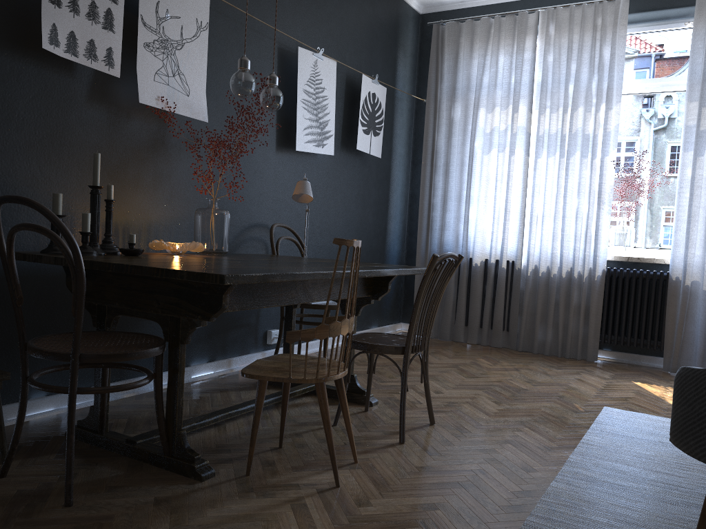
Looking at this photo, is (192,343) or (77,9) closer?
(77,9)

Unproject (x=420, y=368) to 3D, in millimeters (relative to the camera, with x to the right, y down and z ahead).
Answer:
(456, 637, 4146)

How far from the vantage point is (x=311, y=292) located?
8.66ft

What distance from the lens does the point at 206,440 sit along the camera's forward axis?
8.12ft

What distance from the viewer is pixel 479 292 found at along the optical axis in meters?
5.23

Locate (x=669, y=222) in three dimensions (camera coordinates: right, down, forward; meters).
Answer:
(2.51, -0.41, 4.84)

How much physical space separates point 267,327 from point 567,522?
249 centimetres

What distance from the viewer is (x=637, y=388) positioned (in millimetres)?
3907

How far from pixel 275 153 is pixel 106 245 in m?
1.64

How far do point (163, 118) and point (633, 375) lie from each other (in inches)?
139

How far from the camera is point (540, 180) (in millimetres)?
4929

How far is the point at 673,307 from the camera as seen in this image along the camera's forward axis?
177 inches

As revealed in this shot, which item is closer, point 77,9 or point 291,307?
point 77,9

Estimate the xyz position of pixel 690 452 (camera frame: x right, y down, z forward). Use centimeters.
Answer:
(85, 45, 154)

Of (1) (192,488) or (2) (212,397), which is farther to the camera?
(2) (212,397)

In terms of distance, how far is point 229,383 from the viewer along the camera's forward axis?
135 inches

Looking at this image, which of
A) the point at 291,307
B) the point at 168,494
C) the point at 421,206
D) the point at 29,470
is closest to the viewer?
the point at 168,494

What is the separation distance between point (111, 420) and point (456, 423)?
157 cm

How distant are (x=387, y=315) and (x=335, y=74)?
2.22m

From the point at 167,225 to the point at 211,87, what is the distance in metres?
0.83

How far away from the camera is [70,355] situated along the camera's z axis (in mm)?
1873

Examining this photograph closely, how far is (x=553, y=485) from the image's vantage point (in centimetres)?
221

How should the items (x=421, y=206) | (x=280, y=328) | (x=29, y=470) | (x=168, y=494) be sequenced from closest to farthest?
1. (x=168, y=494)
2. (x=29, y=470)
3. (x=280, y=328)
4. (x=421, y=206)
